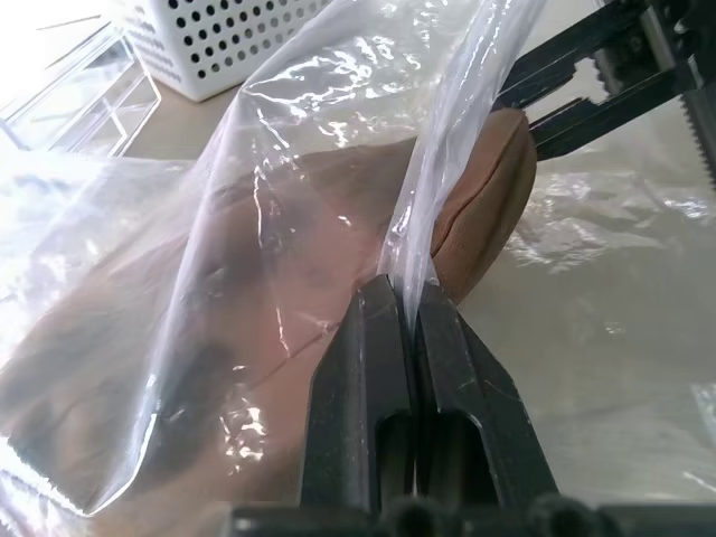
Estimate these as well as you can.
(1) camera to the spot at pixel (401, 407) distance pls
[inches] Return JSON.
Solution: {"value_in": 2.4}
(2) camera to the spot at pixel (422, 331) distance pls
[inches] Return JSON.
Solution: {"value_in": 3.0}
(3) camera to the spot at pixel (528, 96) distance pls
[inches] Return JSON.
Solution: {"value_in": 5.2}
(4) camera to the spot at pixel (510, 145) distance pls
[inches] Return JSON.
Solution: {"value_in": 4.3}
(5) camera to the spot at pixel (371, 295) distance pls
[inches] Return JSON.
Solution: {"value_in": 3.2}
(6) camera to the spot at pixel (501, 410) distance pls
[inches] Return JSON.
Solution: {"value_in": 2.6}
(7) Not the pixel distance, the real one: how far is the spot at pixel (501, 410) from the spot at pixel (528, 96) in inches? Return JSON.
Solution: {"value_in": 4.0}
